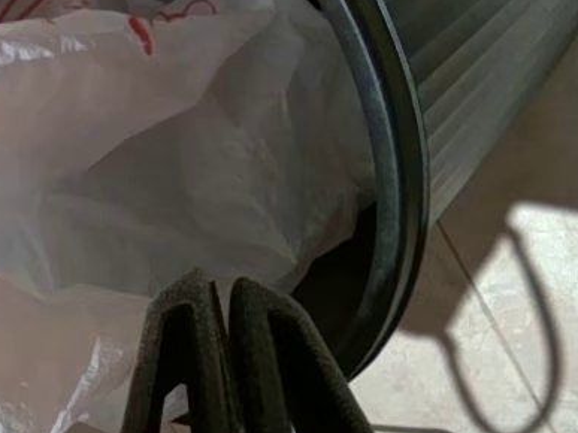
- Say which is nearer to the lens: pixel [347, 103] or pixel [483, 262].
- Pixel [347, 103]
- Compare pixel [217, 45] with pixel [444, 399]: which one is closer to the camera?
- Pixel [217, 45]
- Please verify whether the lens is less than 80 centimetres from pixel [250, 24]. Reply YES or NO.
- YES
